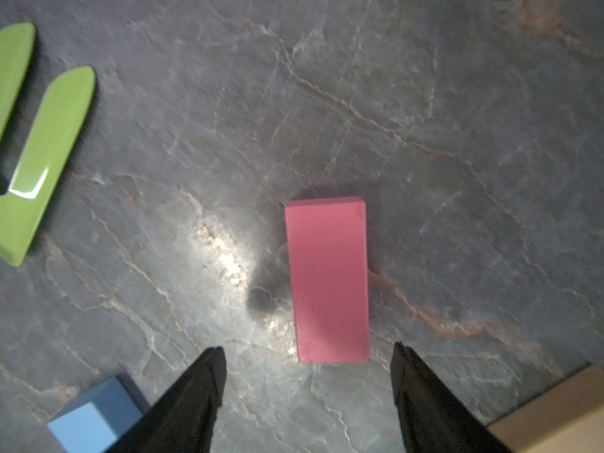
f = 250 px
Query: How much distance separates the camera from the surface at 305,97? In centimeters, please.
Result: I'd estimate 9 centimeters.
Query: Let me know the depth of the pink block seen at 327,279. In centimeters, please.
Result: I'd say 9 centimeters.
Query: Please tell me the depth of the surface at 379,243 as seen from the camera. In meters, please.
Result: Around 0.10 meters.
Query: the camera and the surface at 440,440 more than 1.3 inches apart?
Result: Yes
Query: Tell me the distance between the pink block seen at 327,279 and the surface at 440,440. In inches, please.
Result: Roughly 2 inches.
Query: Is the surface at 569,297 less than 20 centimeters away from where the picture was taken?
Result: Yes
